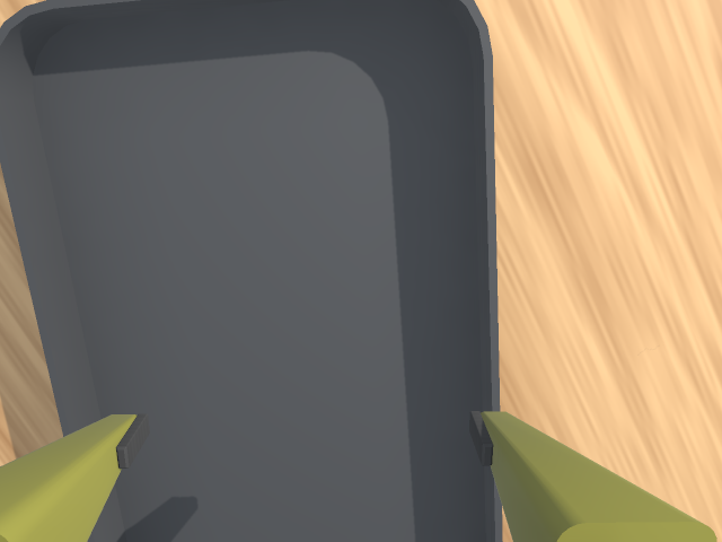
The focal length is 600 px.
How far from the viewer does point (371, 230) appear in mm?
210

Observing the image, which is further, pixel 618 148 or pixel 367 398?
pixel 367 398

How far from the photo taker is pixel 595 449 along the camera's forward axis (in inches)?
9.16

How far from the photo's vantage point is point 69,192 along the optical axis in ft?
0.686

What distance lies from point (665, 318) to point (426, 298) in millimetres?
87

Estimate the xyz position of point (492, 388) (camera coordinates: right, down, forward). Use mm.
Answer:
(44, 39, 200)

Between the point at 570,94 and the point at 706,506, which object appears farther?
the point at 706,506

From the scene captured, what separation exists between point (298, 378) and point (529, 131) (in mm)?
121

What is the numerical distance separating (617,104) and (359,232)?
0.096m

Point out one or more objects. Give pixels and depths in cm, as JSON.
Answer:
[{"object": "tray", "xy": [263, 256], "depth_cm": 21.3}]

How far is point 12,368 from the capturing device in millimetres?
231

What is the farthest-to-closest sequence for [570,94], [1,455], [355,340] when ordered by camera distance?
[1,455], [355,340], [570,94]

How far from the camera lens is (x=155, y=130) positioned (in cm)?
20.3

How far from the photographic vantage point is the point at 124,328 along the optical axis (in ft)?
0.728

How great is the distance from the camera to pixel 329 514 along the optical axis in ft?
0.788

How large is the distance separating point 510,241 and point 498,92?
5.1 cm

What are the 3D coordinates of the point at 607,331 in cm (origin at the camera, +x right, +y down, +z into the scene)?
(9.0, 2.2, 22.0)

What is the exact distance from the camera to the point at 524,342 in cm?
22.2
